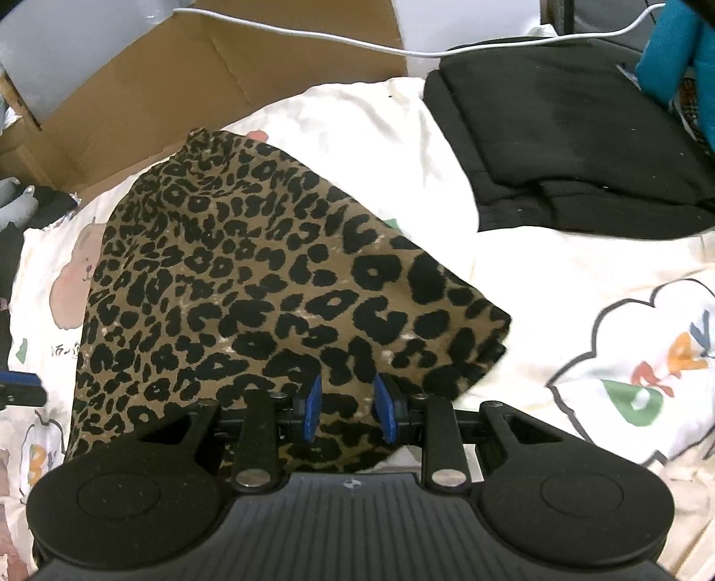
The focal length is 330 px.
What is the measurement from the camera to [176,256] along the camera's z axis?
266 millimetres

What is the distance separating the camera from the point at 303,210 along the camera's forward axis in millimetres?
240

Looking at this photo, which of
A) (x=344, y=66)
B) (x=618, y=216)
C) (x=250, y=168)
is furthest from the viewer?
(x=344, y=66)

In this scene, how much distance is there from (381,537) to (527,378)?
13.7 cm

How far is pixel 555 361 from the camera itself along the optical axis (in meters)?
0.148

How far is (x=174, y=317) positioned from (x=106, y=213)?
0.338 metres

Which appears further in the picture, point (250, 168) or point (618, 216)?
point (250, 168)

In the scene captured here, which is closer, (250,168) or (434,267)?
(434,267)

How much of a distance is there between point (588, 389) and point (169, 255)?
1.087 ft

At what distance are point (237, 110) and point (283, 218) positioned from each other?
335 millimetres

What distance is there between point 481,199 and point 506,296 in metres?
0.075

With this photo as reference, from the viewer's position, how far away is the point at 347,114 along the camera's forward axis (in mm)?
317

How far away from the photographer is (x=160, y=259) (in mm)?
264

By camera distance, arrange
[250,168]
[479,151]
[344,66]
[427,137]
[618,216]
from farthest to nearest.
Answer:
1. [344,66]
2. [250,168]
3. [427,137]
4. [479,151]
5. [618,216]

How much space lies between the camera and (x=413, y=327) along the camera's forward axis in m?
0.176

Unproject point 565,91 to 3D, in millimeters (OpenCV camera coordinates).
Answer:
(197, -195, 213)

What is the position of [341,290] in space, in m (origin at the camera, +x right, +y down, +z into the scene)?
(-0.008, -0.007, 0.202)

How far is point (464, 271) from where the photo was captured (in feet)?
0.617

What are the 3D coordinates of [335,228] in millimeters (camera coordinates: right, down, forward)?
(-13, -50, 220)

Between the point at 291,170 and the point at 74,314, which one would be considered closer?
the point at 291,170

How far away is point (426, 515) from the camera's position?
0.154 ft

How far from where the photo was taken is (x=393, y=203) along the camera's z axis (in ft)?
0.771

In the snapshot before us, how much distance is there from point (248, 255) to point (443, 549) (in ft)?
0.781
